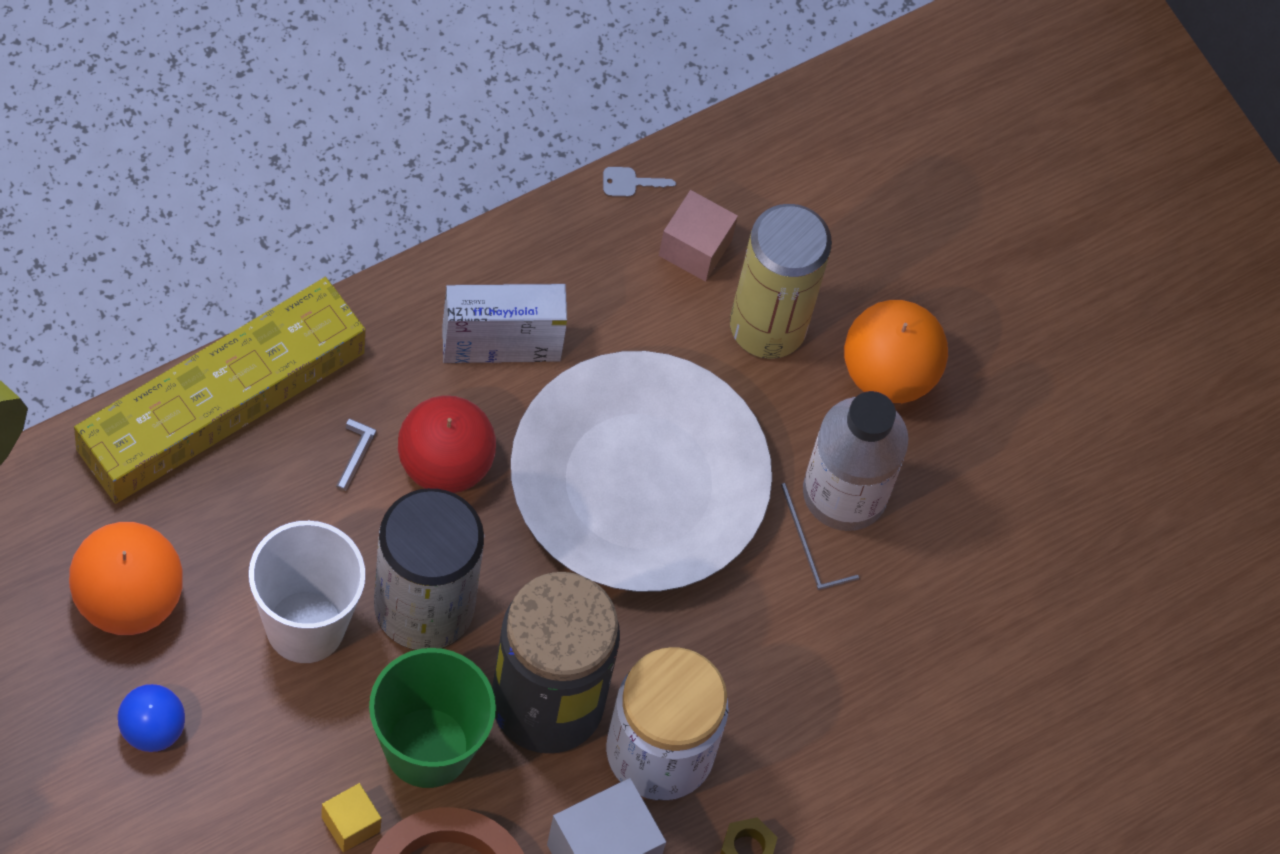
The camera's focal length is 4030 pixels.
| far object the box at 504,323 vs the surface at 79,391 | the surface at 79,391 |
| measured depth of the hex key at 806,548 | 2.67 m |
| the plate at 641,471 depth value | 2.68 m |
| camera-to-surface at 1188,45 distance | 2.86 m |
